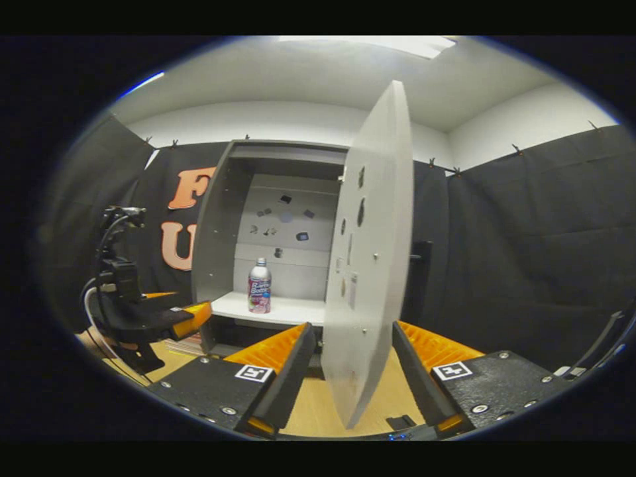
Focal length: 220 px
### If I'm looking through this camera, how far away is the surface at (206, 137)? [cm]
Around 149.4 cm

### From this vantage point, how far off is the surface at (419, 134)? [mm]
Around 1805 mm

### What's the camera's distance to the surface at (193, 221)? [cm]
Around 102.9 cm

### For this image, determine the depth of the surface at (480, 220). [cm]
Around 90.4 cm

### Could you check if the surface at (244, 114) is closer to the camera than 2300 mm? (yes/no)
Yes

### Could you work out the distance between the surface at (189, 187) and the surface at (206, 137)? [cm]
Around 83.4 cm

